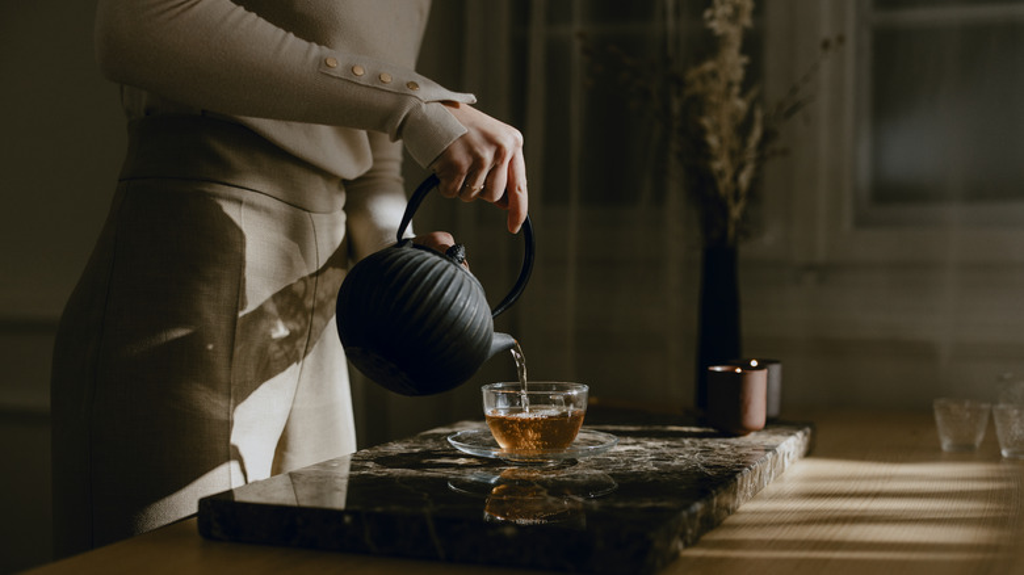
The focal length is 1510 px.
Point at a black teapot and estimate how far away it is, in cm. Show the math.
Position in the image: (420, 314)
Edges: (347, 353), (533, 251)
Size in pixels = √((533 − 347)² + (353 − 251)²) = 212 px
Real size ≈ 17.2 cm
Distance from the camera = focal length × real size ÷ size in pixels = 1510 × 17.2 ÷ 212 = 122.5 cm
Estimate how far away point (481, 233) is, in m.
2.361
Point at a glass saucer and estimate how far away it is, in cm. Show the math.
Position in the image: (495, 450)
Edges: (448, 441), (613, 447)
Size in pixels = √((613 − 448)² + (447 − 441)²) = 165 px
Real size ≈ 15.8 cm
Distance from the camera = focal length × real size ÷ size in pixels = 1510 × 15.8 ÷ 165 = 144.6 cm
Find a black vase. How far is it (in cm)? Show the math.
Position in the image: (717, 314)
Edges: (704, 411), (725, 244)
Size in pixels = √((725 − 704)² + (411 − 244)²) = 168 px
Real size ≈ 21.5 cm
Distance from the camera = focal length × real size ÷ size in pixels = 1510 × 21.5 ÷ 168 = 193.2 cm
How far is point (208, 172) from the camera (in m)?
1.441
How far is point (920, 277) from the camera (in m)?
2.112
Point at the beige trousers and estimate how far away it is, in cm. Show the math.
Position in the image: (197, 338)
Edges: (130, 534), (260, 141)
Size in pixels = √((260 − 130)² + (534 − 141)²) = 414 px
Real size ≈ 39.4 cm
Distance from the camera = focal length × real size ÷ size in pixels = 1510 × 39.4 ÷ 414 = 143.7 cm
